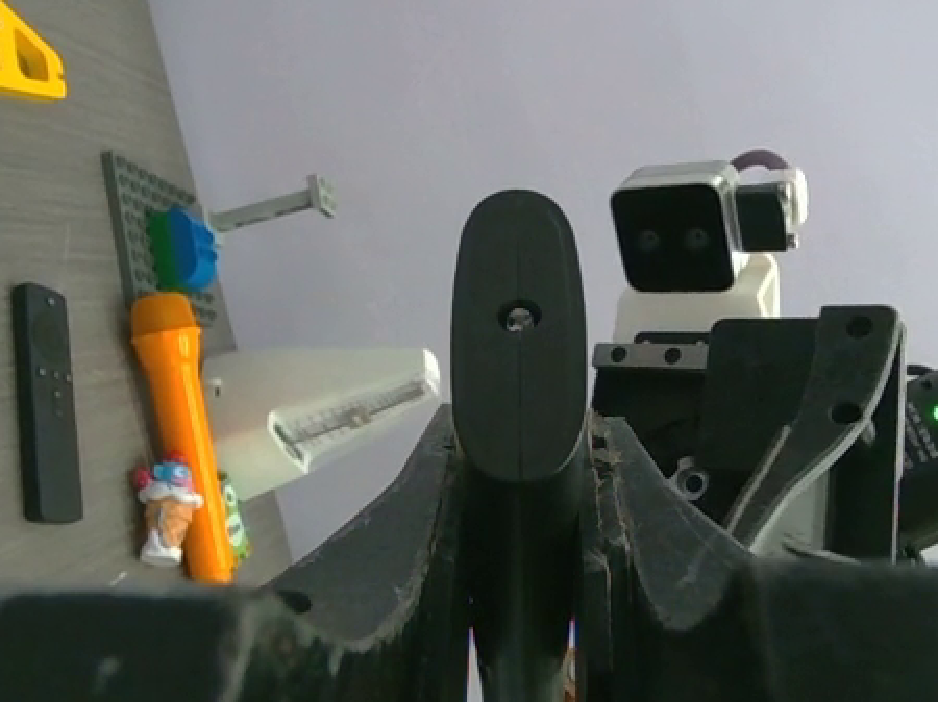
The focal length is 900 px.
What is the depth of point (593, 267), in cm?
89.1
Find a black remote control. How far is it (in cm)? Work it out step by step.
Location: (42, 313)
Endpoints: (38, 285), (54, 522)
Size in the image = √((54 - 38)² + (522 - 285)²) = 238 px
Actual size ≈ 15.1 cm
Distance = focal length · actual size / size in the image = 900 · 15.1 / 238 = 57.1 cm
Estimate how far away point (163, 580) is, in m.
0.639
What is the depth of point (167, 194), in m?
0.791
